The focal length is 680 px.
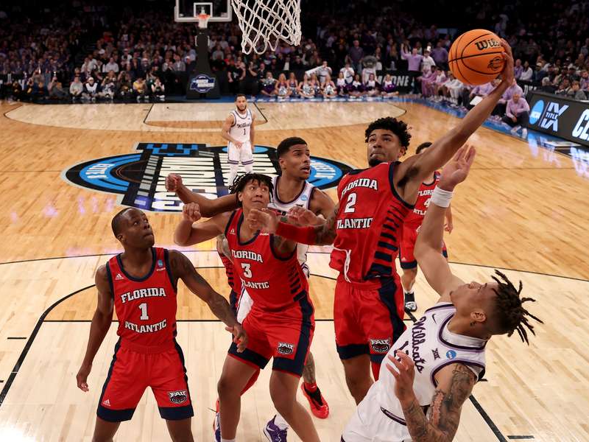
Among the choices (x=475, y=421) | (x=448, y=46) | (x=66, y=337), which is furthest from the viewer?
(x=448, y=46)

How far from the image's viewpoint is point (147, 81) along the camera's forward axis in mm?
23369

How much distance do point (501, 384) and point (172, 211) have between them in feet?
18.9

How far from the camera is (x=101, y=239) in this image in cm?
851

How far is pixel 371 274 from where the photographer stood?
13.4 feet

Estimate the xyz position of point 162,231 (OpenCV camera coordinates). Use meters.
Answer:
(-1.70, 0.14, 8.71)

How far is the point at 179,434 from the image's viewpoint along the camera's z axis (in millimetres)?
3790

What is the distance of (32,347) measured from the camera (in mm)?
5650

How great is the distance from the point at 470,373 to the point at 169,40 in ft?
82.2

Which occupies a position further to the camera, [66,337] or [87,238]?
[87,238]

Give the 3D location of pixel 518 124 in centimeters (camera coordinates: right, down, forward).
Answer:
(571, -245, 1743)

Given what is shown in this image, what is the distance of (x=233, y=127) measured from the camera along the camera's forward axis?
10790mm

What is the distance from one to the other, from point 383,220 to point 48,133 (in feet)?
45.7

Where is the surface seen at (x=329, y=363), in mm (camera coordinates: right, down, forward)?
(283, 1154, 5514)

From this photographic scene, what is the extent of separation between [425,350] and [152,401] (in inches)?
107

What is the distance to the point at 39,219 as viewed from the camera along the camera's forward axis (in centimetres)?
932

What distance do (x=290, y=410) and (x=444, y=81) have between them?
2107 centimetres

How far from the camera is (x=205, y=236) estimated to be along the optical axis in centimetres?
437

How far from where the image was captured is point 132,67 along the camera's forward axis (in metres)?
24.1

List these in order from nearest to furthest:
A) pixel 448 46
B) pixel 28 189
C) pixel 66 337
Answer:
1. pixel 66 337
2. pixel 28 189
3. pixel 448 46

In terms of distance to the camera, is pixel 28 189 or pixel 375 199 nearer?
pixel 375 199

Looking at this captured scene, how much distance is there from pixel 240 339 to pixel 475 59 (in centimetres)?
210

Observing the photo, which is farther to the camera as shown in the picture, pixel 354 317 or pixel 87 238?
pixel 87 238
